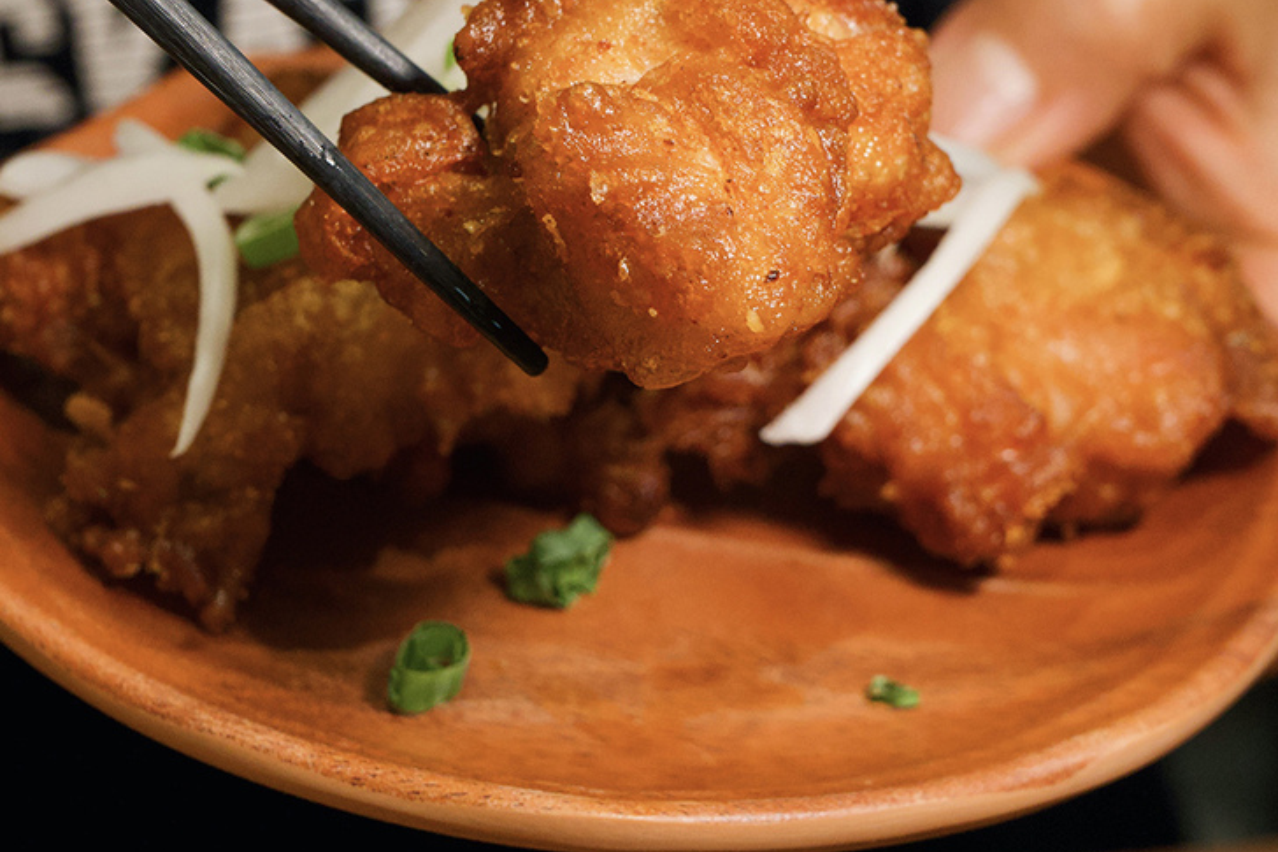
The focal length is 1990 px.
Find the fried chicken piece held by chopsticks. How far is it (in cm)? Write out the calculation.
Location: (657, 150)
Edges: (306, 204), (926, 111)
Size in pixels = sqrt((926 - 306)**2 + (204 - 111)**2) = 627 px
Real size ~ 5.6 cm
Depth = focal length * real size / size in pixels = 1990 * 5.6 / 627 = 17.8 cm
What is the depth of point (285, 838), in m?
0.304
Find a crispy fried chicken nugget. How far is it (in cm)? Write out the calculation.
Location: (1006, 382)
Edges: (592, 483), (1266, 322)
Size in pixels = sqrt((1266 - 592)**2 + (483 - 322)**2) = 693 px
Real size ~ 8.4 cm
Depth = focal length * real size / size in pixels = 1990 * 8.4 / 693 = 24.1 cm
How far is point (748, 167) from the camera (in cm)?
17.4
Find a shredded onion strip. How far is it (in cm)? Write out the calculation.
Location: (913, 297)
Edges: (796, 441), (1006, 167)
Size in pixels = sqrt((1006 - 796)**2 + (441 - 167)**2) = 345 px
Real size ~ 4.1 cm
Depth = focal length * real size / size in pixels = 1990 * 4.1 / 345 = 23.6 cm
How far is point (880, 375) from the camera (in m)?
0.237
